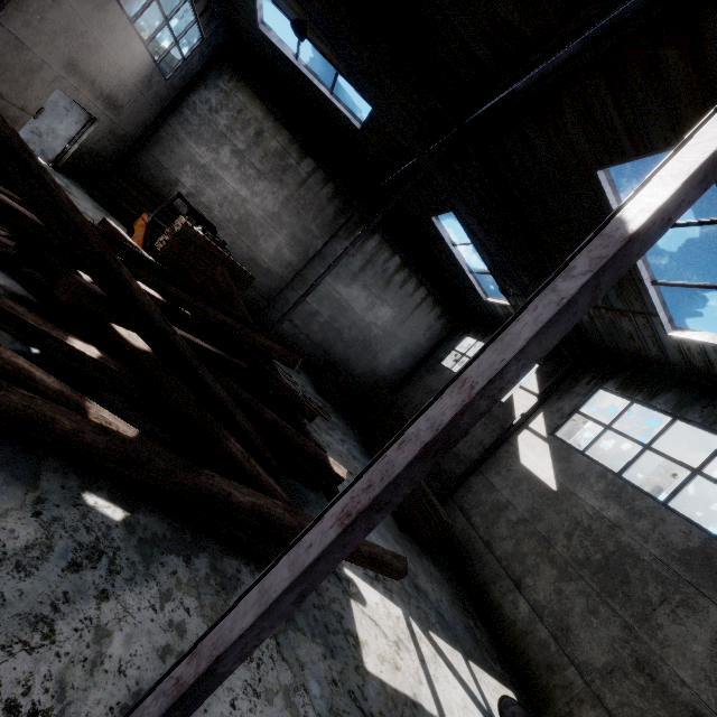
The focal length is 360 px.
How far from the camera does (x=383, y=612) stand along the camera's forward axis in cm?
576

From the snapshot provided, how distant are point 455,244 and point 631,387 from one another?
8.11 meters

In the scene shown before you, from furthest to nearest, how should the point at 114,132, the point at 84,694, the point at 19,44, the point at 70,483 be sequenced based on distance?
1. the point at 114,132
2. the point at 19,44
3. the point at 70,483
4. the point at 84,694

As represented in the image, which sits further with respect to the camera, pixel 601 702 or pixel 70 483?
pixel 601 702

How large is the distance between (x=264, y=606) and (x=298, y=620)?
3107 millimetres

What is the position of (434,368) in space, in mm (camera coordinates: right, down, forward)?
(3873, 488, 18359)

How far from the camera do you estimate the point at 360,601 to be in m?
5.51

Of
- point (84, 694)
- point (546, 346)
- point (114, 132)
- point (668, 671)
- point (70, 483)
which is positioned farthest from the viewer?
point (114, 132)

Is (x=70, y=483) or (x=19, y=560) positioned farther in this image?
(x=70, y=483)

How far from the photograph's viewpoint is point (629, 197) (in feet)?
5.99

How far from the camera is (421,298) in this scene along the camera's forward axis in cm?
1862

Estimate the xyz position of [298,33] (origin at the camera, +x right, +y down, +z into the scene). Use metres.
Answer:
(-1.34, -7.28, 8.02)

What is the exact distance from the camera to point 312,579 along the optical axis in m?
1.72

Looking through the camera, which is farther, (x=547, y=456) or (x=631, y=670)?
(x=547, y=456)

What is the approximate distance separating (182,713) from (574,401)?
11.9m

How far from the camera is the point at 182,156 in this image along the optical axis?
48.5 ft

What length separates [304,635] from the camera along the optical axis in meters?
4.11

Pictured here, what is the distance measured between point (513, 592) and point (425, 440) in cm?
934

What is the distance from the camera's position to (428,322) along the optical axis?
19.0 meters

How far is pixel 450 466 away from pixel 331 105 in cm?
1390

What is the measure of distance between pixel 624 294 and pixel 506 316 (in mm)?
6607

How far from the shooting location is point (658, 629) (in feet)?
21.4

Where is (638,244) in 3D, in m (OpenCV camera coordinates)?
(1.27, -0.52, 1.63)
